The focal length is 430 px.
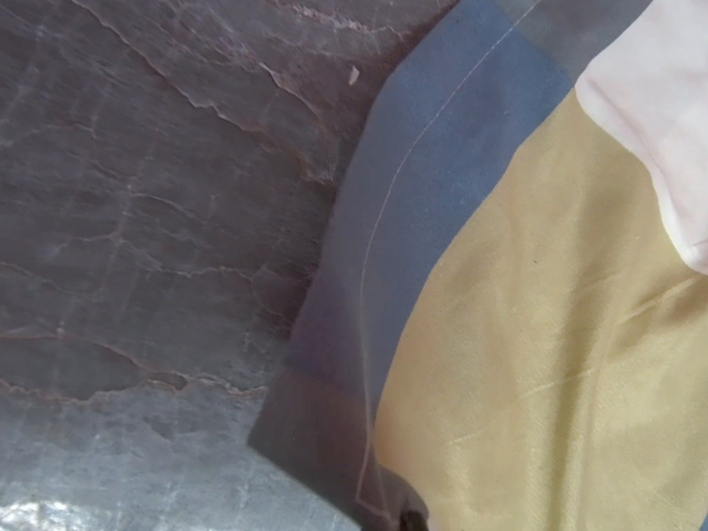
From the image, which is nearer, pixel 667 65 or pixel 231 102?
pixel 231 102

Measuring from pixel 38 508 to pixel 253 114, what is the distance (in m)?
0.13

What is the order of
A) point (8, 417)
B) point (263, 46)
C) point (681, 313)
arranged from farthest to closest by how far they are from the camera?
point (681, 313)
point (263, 46)
point (8, 417)

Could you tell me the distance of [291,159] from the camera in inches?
6.13

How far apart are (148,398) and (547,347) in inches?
5.63

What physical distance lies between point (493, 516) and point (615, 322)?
8.8 cm

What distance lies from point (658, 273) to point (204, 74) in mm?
190

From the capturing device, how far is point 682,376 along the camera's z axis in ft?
0.58

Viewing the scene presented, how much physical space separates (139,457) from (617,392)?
180 mm

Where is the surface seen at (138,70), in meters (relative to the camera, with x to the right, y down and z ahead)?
(-0.066, -0.056, 0.145)

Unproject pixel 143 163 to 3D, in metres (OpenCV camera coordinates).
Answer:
(-0.065, -0.029, 0.144)

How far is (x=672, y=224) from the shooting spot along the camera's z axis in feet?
0.58

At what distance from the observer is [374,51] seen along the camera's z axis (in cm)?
16.5

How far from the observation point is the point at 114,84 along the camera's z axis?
143 mm

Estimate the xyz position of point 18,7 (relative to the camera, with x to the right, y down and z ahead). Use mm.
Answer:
(-95, -69, 138)

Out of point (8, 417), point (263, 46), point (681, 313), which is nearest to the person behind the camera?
point (8, 417)

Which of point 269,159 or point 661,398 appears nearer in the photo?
point 269,159

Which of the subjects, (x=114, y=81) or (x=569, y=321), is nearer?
(x=114, y=81)

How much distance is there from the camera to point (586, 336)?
6.50 inches

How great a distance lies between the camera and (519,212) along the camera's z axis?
16.7cm

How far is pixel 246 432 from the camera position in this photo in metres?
0.15

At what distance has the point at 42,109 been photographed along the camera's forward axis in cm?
13.8
